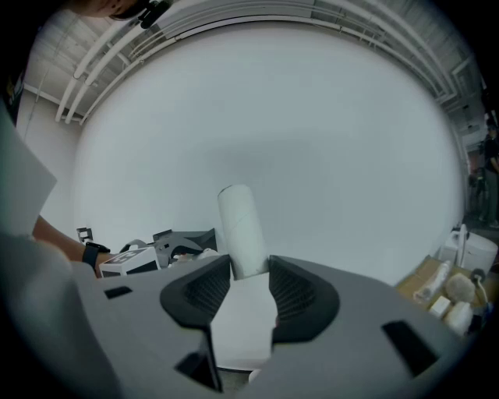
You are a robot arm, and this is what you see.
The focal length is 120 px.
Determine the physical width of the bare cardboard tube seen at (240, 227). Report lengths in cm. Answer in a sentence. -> The true width of the bare cardboard tube seen at (240, 227) is 3.8 centimetres.
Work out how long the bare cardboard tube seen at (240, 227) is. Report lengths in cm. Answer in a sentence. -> The maximum extent of the bare cardboard tube seen at (240, 227) is roughly 9.4 centimetres.
